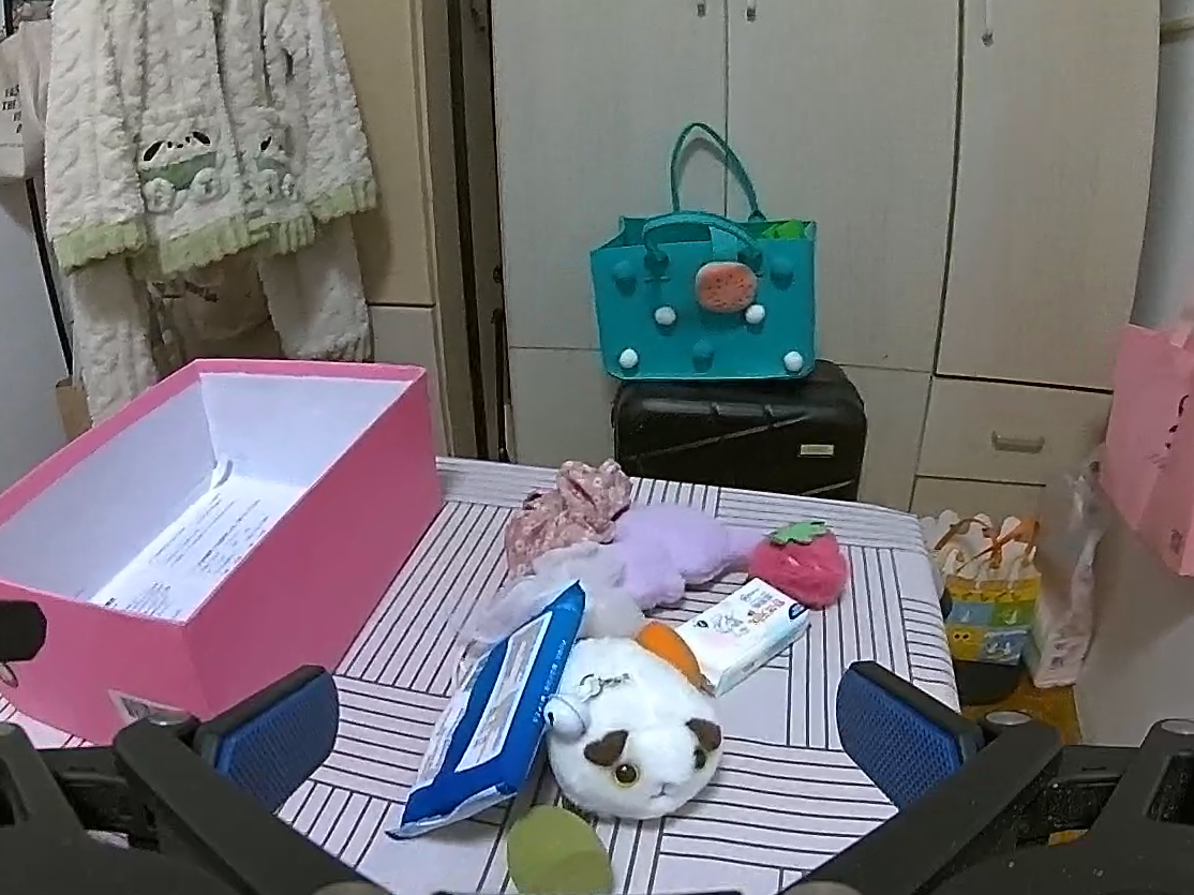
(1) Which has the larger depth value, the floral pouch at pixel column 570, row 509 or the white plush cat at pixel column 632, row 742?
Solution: The floral pouch.
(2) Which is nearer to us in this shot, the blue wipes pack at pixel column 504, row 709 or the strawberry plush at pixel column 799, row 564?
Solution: The blue wipes pack.
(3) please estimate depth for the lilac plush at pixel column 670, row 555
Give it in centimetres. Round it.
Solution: Approx. 48 centimetres.
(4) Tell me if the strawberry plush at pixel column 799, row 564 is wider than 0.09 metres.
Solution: Nope.
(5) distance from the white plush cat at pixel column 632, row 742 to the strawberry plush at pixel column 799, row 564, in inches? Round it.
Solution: Approx. 8 inches.
